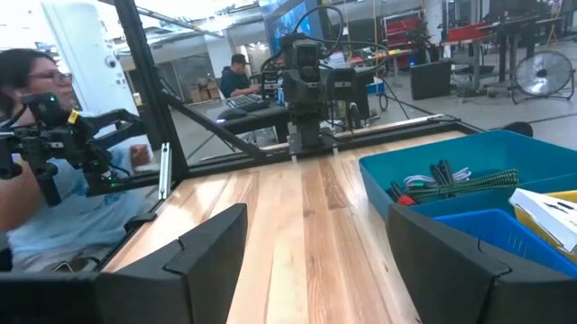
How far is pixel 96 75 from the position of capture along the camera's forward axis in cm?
347.0

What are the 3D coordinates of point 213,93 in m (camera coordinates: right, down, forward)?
(-1.055, -0.969, 3.984)

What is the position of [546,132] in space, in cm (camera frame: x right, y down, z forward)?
(246.8, -30.4, 279.4)

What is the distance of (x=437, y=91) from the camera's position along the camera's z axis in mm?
4498

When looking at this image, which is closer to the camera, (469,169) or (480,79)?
(469,169)

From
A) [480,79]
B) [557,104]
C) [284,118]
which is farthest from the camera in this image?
[480,79]

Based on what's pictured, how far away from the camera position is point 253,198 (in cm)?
59.5

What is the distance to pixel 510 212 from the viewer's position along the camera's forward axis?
0.327 metres

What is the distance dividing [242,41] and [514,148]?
3.922m

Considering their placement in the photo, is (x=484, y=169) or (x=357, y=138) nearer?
(x=484, y=169)

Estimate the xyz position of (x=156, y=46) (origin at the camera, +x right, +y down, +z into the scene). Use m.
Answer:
(-1.734, -1.525, 3.756)

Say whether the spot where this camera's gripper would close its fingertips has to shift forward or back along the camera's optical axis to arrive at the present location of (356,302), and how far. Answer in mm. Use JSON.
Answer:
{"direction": "forward", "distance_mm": 194}

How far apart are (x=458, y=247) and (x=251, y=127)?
3.735 feet

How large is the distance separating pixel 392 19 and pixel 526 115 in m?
2.060

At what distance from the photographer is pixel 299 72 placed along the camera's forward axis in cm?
57.5

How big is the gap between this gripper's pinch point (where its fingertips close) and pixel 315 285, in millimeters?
257

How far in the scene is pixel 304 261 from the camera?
380mm

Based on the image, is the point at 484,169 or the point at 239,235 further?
the point at 484,169

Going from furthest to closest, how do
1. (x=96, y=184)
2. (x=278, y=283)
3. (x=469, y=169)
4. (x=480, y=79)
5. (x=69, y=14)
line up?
(x=480, y=79), (x=69, y=14), (x=96, y=184), (x=469, y=169), (x=278, y=283)

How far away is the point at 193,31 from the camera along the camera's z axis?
3.775 meters

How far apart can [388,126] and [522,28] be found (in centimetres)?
450.7

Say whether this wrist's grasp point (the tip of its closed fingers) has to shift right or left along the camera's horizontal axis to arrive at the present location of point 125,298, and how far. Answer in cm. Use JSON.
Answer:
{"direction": "left", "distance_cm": 3.4}

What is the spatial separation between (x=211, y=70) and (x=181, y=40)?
520 millimetres

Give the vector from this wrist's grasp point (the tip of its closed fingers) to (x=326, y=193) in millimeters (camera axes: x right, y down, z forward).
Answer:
(57, 36, 443)

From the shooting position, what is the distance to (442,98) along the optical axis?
4.649 metres

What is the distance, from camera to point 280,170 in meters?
0.711

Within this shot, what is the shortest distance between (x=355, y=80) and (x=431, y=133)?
0.974 feet
